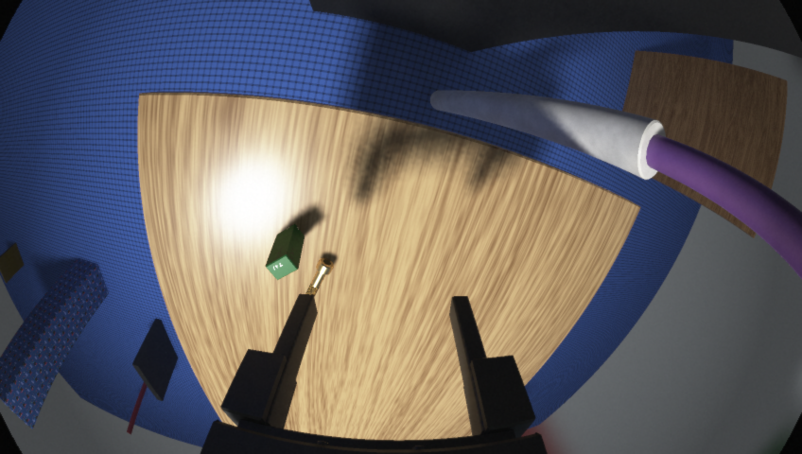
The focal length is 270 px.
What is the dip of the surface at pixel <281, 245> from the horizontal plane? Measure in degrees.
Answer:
90°
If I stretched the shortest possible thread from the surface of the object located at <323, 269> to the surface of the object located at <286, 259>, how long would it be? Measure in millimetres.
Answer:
25 millimetres
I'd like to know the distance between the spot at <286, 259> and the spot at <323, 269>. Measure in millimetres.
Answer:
57 millimetres
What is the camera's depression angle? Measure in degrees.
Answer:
60°
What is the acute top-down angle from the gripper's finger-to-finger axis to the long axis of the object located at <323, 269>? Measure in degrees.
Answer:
59°
